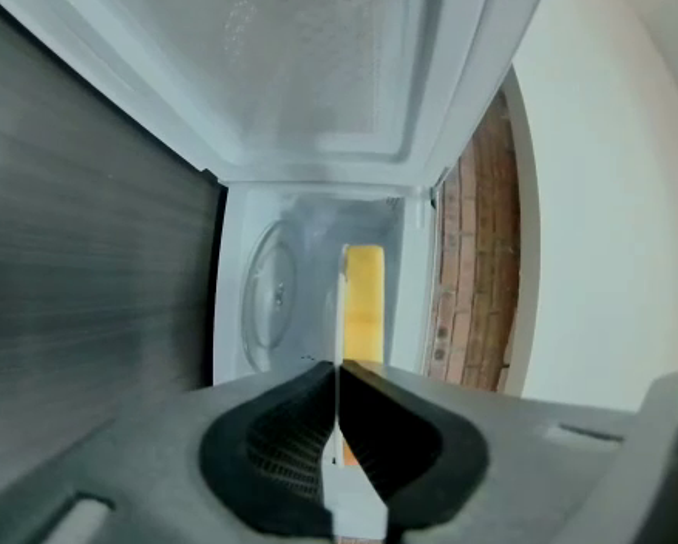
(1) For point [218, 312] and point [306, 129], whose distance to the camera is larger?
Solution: point [218, 312]
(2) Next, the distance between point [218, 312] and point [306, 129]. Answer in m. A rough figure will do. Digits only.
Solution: 0.22
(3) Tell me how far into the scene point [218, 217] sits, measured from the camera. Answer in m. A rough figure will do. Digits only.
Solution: 0.27
